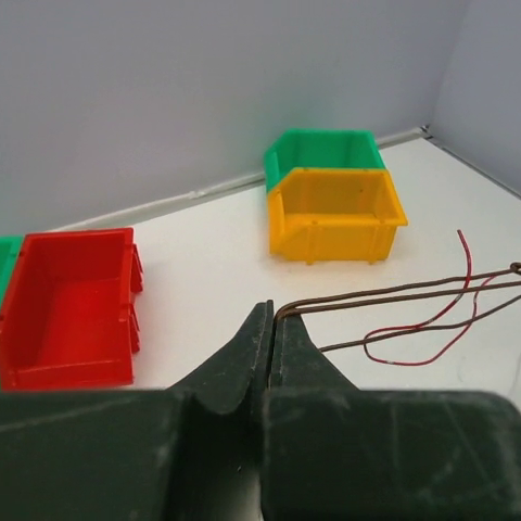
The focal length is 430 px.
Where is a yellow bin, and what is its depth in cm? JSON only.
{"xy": [309, 205], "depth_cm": 65.3}
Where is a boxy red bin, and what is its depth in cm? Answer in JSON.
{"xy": [66, 322], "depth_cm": 49.1}
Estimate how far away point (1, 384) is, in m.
0.396
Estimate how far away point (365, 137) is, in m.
0.699
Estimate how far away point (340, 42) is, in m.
0.675
